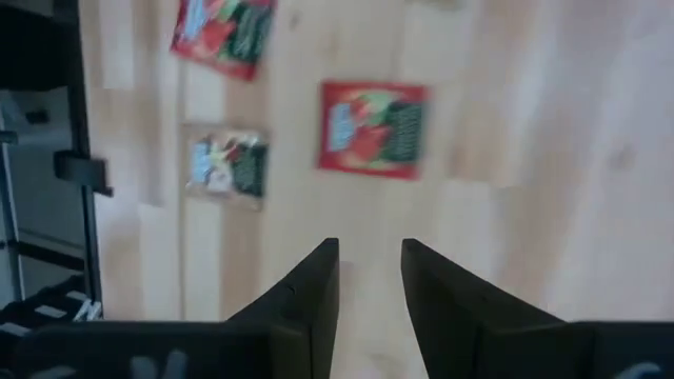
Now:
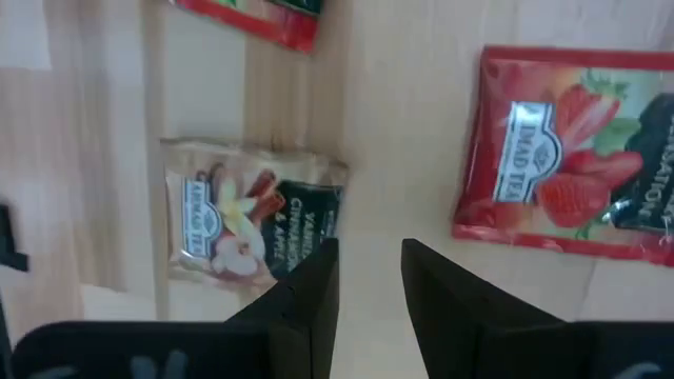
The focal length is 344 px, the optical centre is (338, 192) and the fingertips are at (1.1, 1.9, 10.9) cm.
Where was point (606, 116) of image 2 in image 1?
[371, 109]
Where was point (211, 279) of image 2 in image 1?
[207, 196]
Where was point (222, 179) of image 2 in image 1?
[212, 142]
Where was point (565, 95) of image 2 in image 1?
[354, 101]
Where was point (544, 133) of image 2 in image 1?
[348, 117]
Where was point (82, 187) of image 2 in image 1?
[144, 148]
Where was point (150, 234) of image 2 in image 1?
[176, 172]
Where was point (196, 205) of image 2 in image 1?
[200, 155]
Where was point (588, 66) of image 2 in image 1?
[363, 89]
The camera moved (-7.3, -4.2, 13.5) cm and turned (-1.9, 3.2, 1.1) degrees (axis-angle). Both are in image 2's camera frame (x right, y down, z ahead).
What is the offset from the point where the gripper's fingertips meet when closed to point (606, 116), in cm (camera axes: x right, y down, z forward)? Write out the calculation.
Same point in image 1: (371, 109)
Lens distortion: small
Corrected for the turn = (371, 109) rotated by (1.9, -3.2, -1.1) degrees = (350, 97)
Shift in x = 350 − 606 = -256 px
Pixels from centre = 350 − 338 = 12 px
Depth = (focal length × move right − pixels from centre × move ahead) / shift = (344 × (-7.3) − 12 × 13.5) / (-256) = (-2511.2 − 162) / (-256) = -2673.2 / (-256) = 10.4 cm
Right of the camera = (x − centre x) × depth / focal length = (606 − 338) × 10.4 / 344 = 8.1 cm
Down from the camera = (y − centre y) × depth / focal length = (116 − 192) × 10.4 / 344 = -2.3 cm
From the fingertips = (right, down, depth) − fingertips = (8.1, -2.3, 10.4) − (1.1, 1.9, 10.9) = (7.0, -4.2, -0.5) cm
Would closing now pinch that exact spot? no
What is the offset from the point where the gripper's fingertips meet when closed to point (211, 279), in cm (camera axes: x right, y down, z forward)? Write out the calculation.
Same point in image 1: (207, 196)
Lens distortion: small
Corrected for the turn = (207, 196) rotated by (1.9, -3.2, -1.1) degrees = (184, 187)
Shift in y = 187 − 279 = -92 px
Pixels from centre = 187 − 192 = -5 px
Depth = (focal length × move down − pixels from centre × move ahead) / shift = (344 × (-4.2) − (-5) × 13.5) / (-92) = (-1444.8 − (-67.5)) / (-92) = -1377.3 / (-92) = 15.0 cm
Right of the camera = (x − centre x) × depth / focal length = (211 − 338) × 15.0 / 344 = -5.5 cm
Down from the camera = (y − centre y) × depth / focal length = (279 − 192) × 15.0 / 344 = 3.8 cm
From the fingertips = (right, down, depth) − fingertips = (-5.5, 3.8, 15.0) − (1.1, 1.9, 10.9) = (-6.6, 1.9, 4.1) cm
Would closing now pinch that exact spot? no
